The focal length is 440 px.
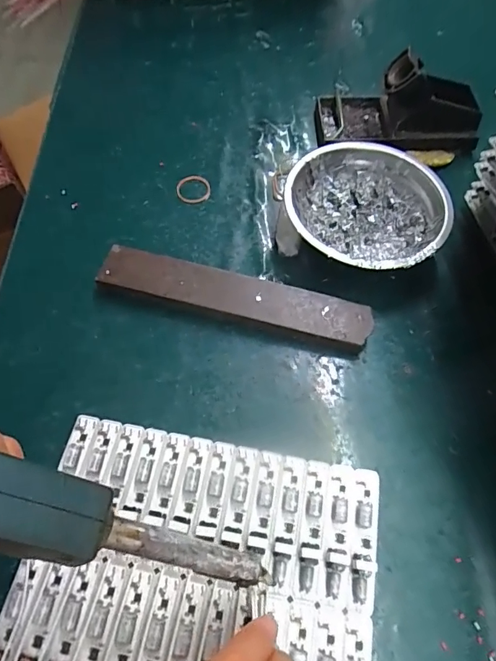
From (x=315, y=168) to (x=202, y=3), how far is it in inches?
14.38

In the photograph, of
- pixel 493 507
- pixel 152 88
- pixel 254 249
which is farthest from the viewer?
pixel 152 88

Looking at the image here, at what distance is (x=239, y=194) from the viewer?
386 mm

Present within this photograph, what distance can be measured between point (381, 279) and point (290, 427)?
140 millimetres

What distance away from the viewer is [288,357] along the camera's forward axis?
31.2cm

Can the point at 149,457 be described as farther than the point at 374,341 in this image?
No

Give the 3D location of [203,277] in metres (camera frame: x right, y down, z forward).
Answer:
(-0.033, -0.040, 0.329)

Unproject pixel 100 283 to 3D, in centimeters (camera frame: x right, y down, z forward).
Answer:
(-11.2, -3.6, 33.2)

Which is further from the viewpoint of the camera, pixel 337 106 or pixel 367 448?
pixel 337 106

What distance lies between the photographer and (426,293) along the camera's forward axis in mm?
339

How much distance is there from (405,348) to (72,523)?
242 millimetres

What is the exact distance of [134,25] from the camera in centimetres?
58.7

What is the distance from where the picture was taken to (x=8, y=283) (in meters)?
0.338

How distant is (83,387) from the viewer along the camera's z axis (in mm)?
309

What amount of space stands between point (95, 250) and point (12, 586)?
0.233m

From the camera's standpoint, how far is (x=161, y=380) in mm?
306

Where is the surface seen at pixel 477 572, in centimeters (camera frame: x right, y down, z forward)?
(12.9, 13.6, 25.0)

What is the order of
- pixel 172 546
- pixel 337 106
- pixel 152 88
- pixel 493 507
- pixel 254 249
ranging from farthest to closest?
pixel 152 88 > pixel 337 106 > pixel 254 249 > pixel 493 507 > pixel 172 546

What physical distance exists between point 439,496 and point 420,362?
0.089m

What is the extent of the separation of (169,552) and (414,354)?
0.695 ft

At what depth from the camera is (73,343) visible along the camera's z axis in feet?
1.072

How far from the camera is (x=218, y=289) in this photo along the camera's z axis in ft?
1.064

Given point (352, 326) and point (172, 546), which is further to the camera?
point (352, 326)
